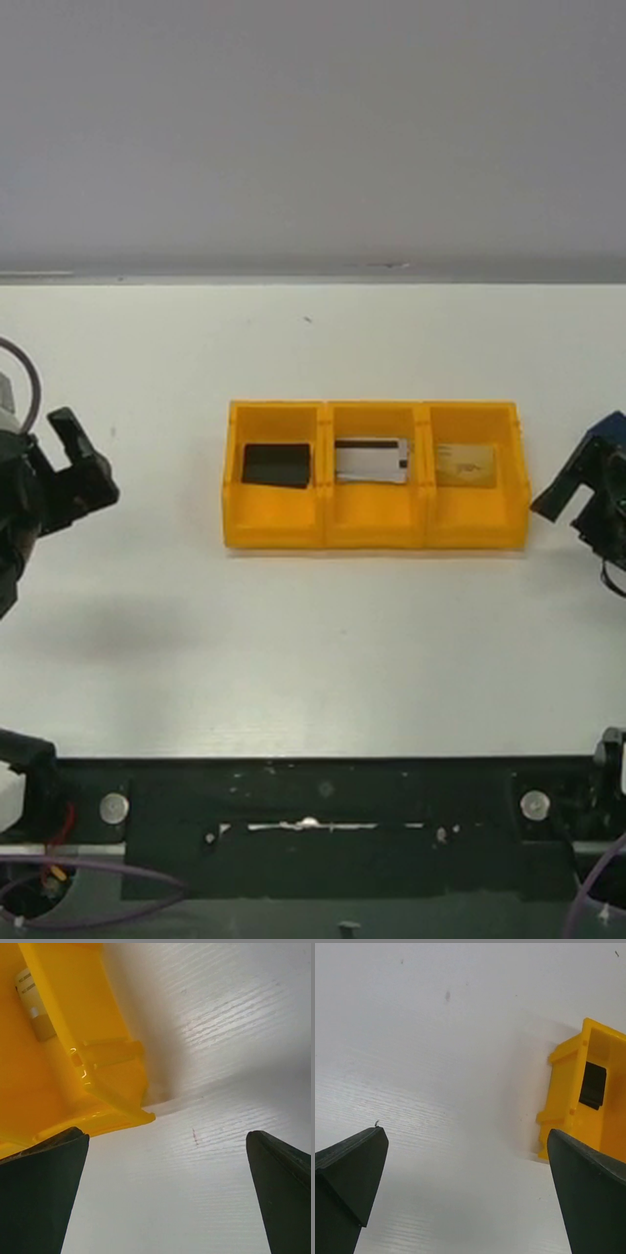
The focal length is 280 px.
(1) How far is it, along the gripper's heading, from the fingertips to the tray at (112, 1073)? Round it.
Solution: Ignoring sideways offset, the tray at (112, 1073) is ahead of the fingertips along the gripper's pointing direction by 5 cm.
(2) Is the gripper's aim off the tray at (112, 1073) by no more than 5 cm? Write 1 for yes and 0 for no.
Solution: 1
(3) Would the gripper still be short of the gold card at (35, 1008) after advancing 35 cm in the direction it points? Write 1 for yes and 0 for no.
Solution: 0
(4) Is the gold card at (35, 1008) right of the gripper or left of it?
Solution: Relative to the end effector, the gold card at (35, 1008) falls on the left.
